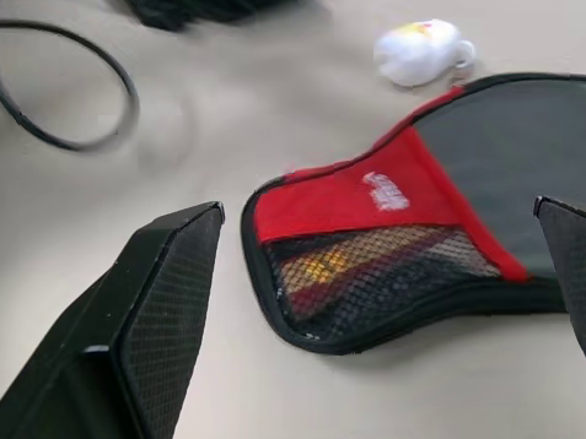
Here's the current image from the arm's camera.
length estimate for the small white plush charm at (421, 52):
67 mm.
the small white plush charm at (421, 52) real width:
47 mm.
